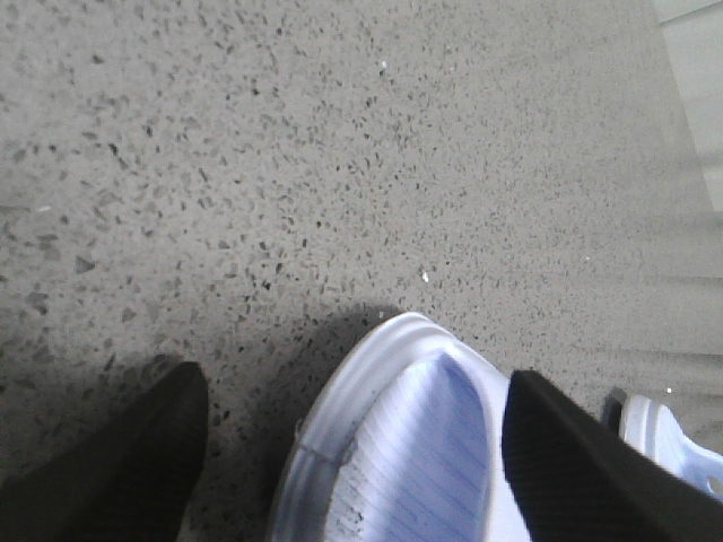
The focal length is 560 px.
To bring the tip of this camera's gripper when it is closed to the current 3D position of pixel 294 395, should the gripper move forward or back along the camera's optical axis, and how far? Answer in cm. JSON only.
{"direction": "forward", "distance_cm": 3.5}

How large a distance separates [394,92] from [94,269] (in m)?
0.12

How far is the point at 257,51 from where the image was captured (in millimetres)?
151

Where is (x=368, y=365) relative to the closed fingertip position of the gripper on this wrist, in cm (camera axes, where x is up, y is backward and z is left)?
(0.3, -2.4, -0.2)

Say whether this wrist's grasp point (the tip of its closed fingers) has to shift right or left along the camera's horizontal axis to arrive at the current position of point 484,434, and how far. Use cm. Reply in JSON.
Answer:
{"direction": "right", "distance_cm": 3.4}

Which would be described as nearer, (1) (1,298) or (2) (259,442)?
(1) (1,298)

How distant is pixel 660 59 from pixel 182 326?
52.4 cm

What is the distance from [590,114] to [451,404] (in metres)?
0.26

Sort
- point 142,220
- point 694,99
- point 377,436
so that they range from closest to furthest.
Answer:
point 142,220
point 377,436
point 694,99

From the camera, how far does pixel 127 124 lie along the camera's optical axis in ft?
0.40

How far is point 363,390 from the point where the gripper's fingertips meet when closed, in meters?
0.02

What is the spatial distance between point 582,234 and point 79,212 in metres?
0.28

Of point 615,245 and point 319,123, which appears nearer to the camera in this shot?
point 319,123

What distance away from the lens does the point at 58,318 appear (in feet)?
0.35

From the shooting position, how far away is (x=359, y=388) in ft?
0.45

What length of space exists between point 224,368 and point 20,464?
0.04m

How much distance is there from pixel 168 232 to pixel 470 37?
170mm

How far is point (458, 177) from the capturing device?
0.740 feet

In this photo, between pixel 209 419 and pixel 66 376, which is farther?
pixel 209 419

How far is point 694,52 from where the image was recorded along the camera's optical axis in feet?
1.75

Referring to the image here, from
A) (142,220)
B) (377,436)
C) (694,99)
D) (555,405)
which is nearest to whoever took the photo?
(555,405)

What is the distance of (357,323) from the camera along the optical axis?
6.80 inches

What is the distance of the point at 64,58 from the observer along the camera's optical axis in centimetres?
11.3

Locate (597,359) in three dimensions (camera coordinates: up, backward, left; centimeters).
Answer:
(-6.5, -32.8, -13.7)

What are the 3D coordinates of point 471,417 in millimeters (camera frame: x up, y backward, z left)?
(-48, -160, -31)

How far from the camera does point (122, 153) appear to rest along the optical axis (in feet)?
0.40

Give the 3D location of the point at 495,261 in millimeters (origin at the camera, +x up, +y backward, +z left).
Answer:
(-6, -244, -58)
